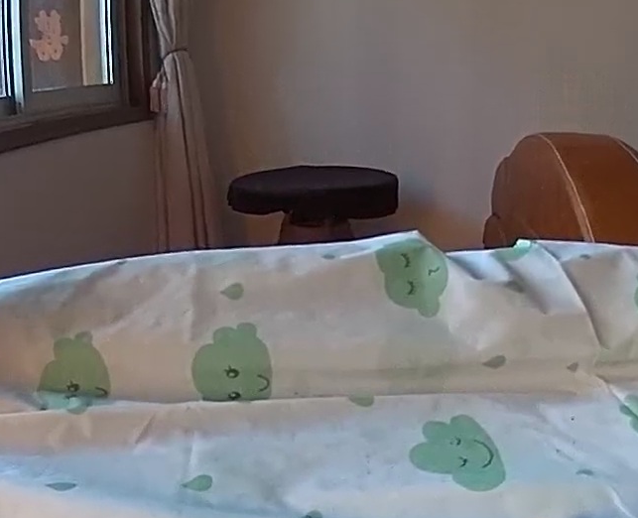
real distance the point at (373, 139) to the point at (397, 517) (m): 2.31
real distance the point at (519, 53) to the point at (148, 455) (m): 2.35
real distance the point at (431, 160) to the point at (613, 506) (m): 2.29
